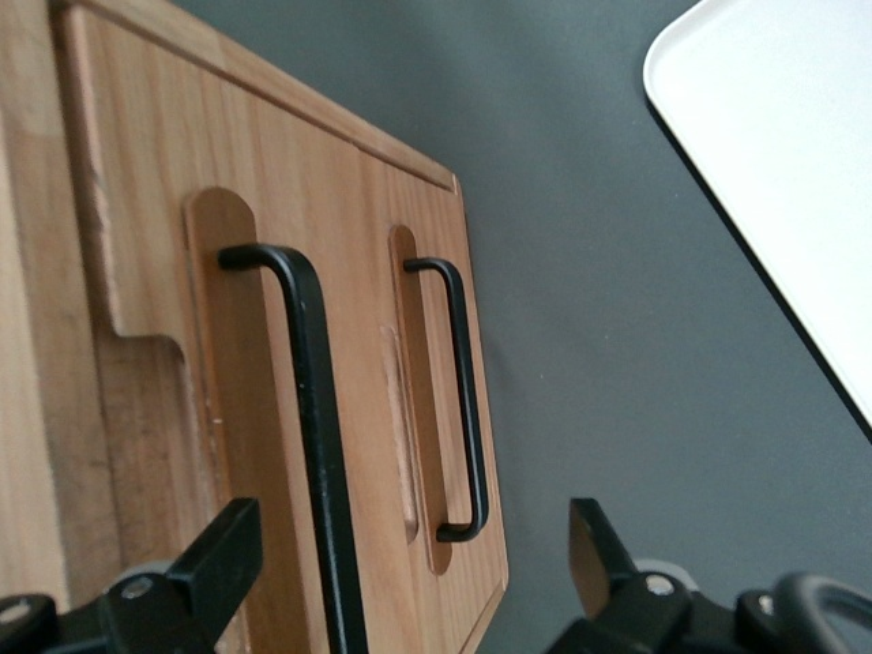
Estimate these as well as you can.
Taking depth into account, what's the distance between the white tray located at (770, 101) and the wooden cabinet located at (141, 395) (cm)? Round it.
Straight-line distance, the white tray located at (770, 101) to the wooden cabinet located at (141, 395): 40 centimeters.
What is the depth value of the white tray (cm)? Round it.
By my estimate, the white tray is 34 centimeters from the camera.
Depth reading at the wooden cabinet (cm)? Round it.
By my estimate, the wooden cabinet is 14 centimeters from the camera.
